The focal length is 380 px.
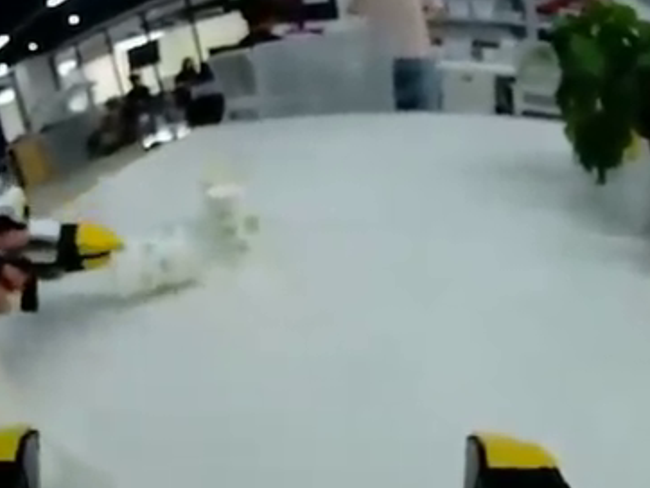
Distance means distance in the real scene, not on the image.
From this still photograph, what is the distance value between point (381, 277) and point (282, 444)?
19.8 cm

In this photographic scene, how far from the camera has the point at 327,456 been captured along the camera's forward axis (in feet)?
0.686

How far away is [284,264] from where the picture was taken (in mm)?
409

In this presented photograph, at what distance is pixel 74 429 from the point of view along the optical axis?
22.0 cm

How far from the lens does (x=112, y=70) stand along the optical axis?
4.705m

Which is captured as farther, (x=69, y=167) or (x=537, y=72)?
(x=69, y=167)

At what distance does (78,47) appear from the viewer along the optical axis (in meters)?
4.365

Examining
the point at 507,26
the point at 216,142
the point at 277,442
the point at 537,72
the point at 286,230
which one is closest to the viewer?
the point at 277,442

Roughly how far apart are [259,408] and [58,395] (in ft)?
0.604

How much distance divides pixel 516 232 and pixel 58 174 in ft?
17.989

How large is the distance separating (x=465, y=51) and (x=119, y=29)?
4907 mm

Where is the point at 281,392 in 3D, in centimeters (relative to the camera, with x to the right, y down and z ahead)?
(-2.9, 10.6, 25.7)

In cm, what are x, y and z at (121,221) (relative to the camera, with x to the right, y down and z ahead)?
(-34.3, -4.3, 58.2)

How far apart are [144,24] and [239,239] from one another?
5861 mm

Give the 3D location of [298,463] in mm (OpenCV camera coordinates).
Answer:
(-11, 133, 205)

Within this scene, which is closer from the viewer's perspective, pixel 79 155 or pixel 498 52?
pixel 498 52

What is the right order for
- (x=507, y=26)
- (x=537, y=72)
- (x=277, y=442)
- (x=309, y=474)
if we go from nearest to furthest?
(x=309, y=474) < (x=277, y=442) < (x=537, y=72) < (x=507, y=26)

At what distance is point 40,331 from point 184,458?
263 millimetres

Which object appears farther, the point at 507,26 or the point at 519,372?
the point at 507,26

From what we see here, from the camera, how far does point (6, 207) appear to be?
252 mm

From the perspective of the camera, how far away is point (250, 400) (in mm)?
251

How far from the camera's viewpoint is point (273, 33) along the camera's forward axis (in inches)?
85.69

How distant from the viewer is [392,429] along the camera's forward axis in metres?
0.223
